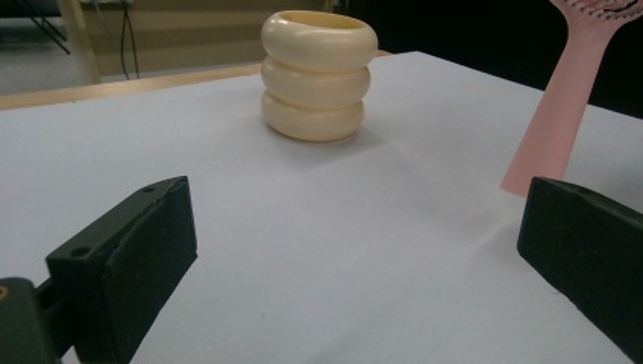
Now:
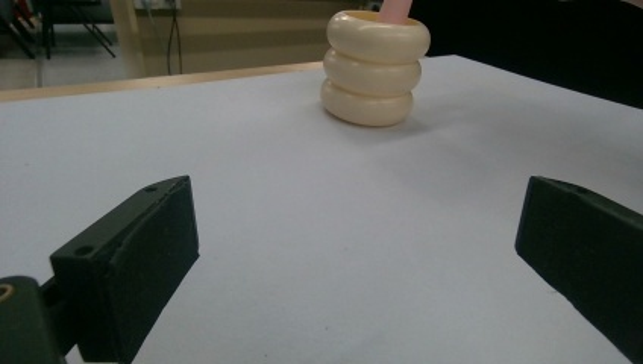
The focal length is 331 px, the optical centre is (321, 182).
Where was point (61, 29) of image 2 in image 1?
[6, 23]
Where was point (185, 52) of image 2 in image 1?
[141, 49]
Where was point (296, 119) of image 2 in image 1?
[234, 136]
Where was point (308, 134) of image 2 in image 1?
[245, 155]
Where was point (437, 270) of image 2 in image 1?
[376, 334]
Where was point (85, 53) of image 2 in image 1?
[35, 50]
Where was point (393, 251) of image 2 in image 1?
[326, 310]
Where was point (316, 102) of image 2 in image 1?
[257, 115]
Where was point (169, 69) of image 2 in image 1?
[123, 67]
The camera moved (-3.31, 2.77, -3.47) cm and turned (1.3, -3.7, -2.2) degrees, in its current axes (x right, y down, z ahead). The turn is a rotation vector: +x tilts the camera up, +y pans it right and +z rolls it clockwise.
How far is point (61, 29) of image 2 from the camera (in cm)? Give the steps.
In image 1: (6, 23)
Lens distortion: small
With the camera's turn undone = (6, 23) rotated by (-1.3, 3.7, 2.2) degrees = (53, 30)
Disparity in x = 53 - 61 = -8 px, too small to triangulate
Depth by eye ≈ 318.1 cm
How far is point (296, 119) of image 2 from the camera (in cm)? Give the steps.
In image 1: (234, 136)
Lens distortion: small
With the camera's turn undone = (234, 136) rotated by (-1.3, 3.7, 2.2) degrees = (258, 141)
Disparity in x = 258 - 296 = -38 px
Pixels from centre = 258 - 321 = -63 px
Depth = (focal length * move right - pixels from centre * move ahead) / disparity = (331 * (-3.31) - (-63) * (-3.47)) / (-38) = (-1095.61 - 218.61) / (-38) = -1314.22 / (-38) = 34.6 cm
